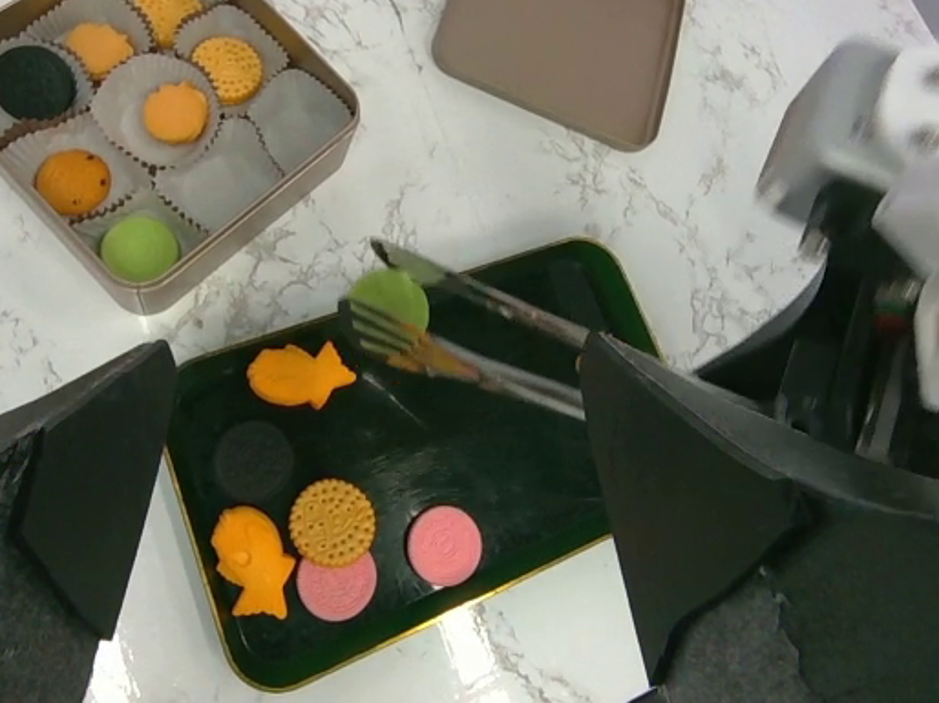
In photo terms, if a rope tied to the orange fish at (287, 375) is pulled leftwards, does the orange fish move away from the centre or toward the centre?
Away from the centre.
Suppose the picture is shown in a mirror. Does the orange fish then appear on the right?
Yes.
